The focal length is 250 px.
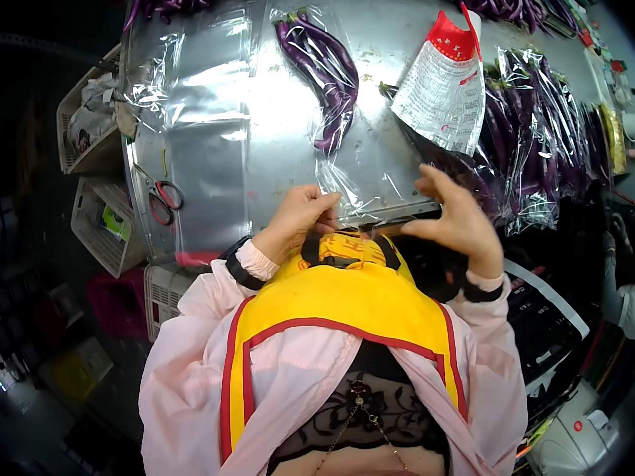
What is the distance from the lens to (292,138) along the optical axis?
47.5 cm

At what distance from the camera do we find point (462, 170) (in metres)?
0.411

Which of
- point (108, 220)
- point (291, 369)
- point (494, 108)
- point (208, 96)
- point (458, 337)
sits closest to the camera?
point (291, 369)

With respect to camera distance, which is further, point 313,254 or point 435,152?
point 435,152

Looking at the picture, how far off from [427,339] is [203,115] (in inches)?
21.58

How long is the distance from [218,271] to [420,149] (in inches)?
17.78

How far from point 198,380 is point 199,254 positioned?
40.4 centimetres

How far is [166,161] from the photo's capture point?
0.478m

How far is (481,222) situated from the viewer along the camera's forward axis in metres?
0.256

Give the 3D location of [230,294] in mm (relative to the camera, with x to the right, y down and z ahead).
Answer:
(-124, 81, 330)

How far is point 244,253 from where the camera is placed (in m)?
0.342

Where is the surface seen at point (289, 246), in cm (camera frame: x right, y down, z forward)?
(-4.2, 1.2, 36.8)

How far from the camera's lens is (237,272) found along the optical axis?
33.9 cm

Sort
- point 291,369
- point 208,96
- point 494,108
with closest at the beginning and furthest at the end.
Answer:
point 291,369 → point 494,108 → point 208,96

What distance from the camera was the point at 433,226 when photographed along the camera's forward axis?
11.46 inches

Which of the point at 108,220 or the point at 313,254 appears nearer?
the point at 313,254

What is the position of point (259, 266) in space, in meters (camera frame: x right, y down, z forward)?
(-0.083, 0.041, 0.343)

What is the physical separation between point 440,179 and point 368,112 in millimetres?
259

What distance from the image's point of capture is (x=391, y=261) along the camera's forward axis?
403 mm

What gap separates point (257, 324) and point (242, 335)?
18mm

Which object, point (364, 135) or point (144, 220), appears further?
point (144, 220)

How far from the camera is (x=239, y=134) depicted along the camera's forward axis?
1.523 ft

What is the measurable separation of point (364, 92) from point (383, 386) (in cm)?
52.0
